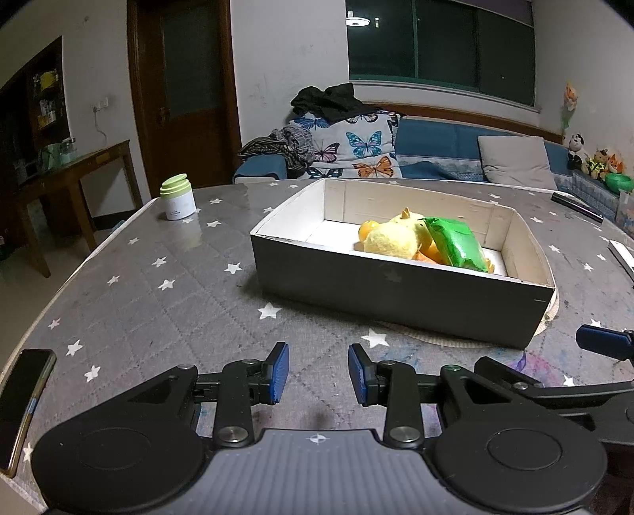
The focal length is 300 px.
Where in the image can you see a dark cardboard box? Format: JSON
Answer:
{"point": [395, 293]}
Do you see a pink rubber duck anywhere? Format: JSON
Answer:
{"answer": false}
what depth is the green lid at
Answer in m. Format: JSON
Answer:
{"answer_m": 0.475}
Locate the green packet with one point. Format: JSON
Answer:
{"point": [456, 245]}
For the yellow plush duck and the point at (362, 383), which is farther from the camera? Format: JSON
Answer:
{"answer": "yellow plush duck"}
